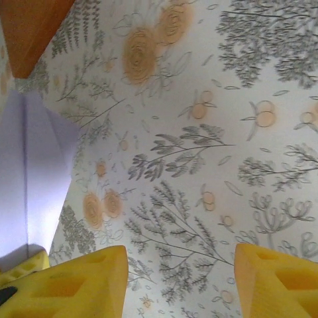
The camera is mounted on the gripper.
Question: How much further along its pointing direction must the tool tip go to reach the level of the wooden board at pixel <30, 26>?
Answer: Around 10.9 inches forward.

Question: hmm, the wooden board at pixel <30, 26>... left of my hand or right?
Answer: I'm going with left.

